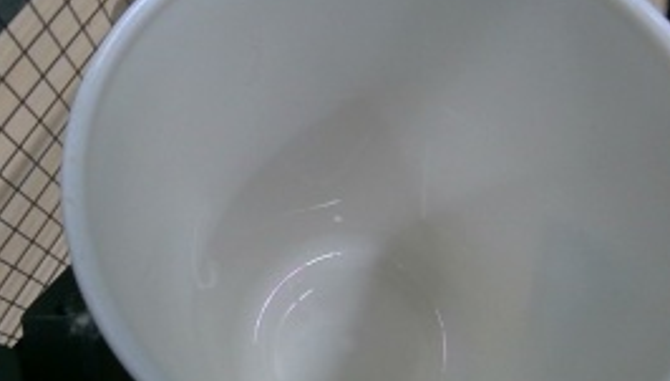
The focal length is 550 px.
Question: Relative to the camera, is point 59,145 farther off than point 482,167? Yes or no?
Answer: Yes.

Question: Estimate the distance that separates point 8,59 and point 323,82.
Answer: Estimated: 0.335 m.

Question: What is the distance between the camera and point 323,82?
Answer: Maybe 0.080 m.

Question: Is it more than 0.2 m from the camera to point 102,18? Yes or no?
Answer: Yes.

